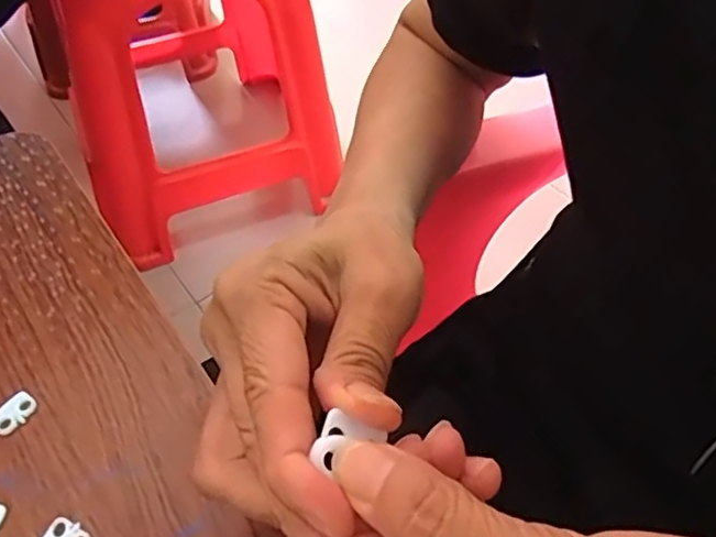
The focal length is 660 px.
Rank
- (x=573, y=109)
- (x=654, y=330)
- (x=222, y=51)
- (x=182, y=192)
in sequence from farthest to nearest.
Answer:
(x=222, y=51)
(x=182, y=192)
(x=654, y=330)
(x=573, y=109)

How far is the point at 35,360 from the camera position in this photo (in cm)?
30.7

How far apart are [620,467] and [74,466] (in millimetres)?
248

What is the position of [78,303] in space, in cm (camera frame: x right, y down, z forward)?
(-13.9, 1.7, 32.9)

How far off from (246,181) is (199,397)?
70.3 cm

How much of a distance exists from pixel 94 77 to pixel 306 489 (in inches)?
30.07

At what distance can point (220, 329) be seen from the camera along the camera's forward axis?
0.730 feet

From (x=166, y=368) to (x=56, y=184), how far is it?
0.149 meters

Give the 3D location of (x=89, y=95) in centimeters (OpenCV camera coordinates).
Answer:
(-35.0, -22.6, 84.3)

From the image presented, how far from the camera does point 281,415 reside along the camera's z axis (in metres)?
0.190

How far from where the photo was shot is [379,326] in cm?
21.6

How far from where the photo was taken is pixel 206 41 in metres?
1.169

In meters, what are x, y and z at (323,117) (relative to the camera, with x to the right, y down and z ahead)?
(-0.051, -0.224, 0.967)

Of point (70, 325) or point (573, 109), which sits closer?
point (573, 109)

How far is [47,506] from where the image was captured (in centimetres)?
26.5

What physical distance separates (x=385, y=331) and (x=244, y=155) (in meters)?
0.772

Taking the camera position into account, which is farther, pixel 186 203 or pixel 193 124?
pixel 193 124

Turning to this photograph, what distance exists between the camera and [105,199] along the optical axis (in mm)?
974

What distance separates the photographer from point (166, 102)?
49.26 inches

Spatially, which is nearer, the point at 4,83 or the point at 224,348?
the point at 224,348

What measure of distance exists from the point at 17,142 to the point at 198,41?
816 mm

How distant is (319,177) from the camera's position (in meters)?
1.009

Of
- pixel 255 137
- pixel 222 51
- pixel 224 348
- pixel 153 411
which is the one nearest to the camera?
pixel 224 348
